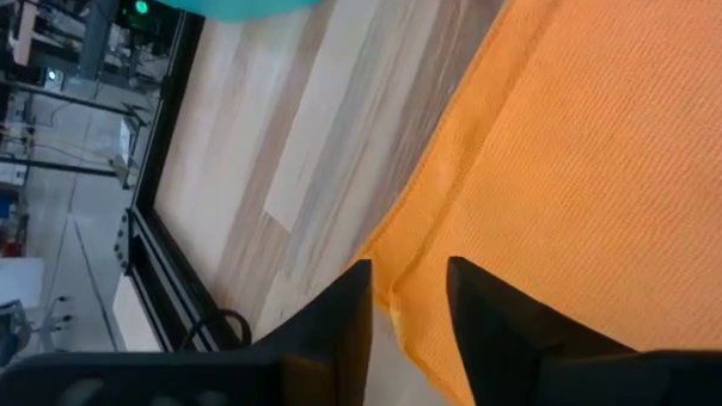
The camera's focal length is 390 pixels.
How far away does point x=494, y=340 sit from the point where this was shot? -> approximately 7.3 cm
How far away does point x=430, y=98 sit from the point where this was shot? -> approximately 20.9 cm
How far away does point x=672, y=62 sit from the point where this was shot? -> approximately 13.3 cm
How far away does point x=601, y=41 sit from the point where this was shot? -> approximately 14.9 cm
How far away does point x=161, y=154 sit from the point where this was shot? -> approximately 46.8 cm
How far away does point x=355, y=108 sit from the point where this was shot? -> approximately 24.9 cm
